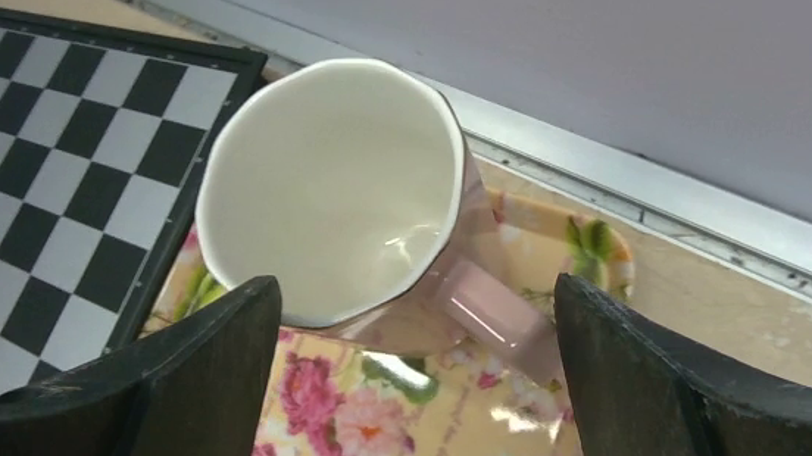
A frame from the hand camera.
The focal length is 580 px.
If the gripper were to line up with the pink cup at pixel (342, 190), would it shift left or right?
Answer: My answer: left.
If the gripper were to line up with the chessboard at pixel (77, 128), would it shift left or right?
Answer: My answer: left.
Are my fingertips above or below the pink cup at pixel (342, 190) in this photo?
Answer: In the photo, the fingertips are below the pink cup at pixel (342, 190).
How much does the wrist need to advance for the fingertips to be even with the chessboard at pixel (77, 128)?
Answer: 18 cm forward.
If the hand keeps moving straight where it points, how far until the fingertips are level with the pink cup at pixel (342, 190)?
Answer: About 6 cm along the axis.
